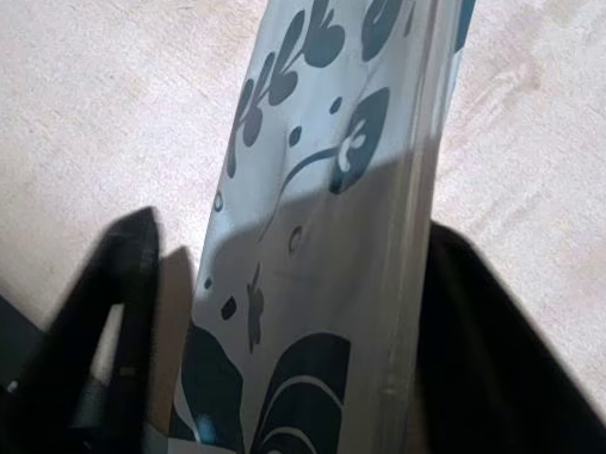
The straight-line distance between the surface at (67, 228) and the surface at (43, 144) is 2.0 cm.
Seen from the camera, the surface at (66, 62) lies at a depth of 17.2 cm.
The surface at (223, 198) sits 16.7 cm from the camera.
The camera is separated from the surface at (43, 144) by 17.0 cm.
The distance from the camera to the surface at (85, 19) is 17.3 cm.
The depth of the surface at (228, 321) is 15.1 cm.
